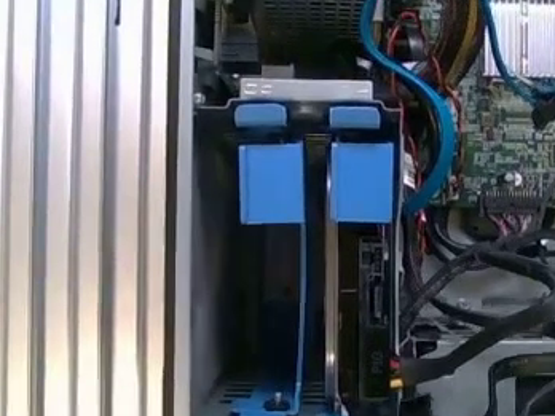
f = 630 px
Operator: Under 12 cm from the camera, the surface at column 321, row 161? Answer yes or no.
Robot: no
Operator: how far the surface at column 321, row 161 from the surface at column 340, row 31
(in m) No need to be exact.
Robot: 0.11 m
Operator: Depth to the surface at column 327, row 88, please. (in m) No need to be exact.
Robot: 0.21 m
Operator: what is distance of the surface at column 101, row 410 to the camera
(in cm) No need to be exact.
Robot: 36 cm
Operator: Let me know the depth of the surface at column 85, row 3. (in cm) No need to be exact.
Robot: 37 cm
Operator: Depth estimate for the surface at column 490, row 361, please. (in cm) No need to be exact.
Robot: 25 cm
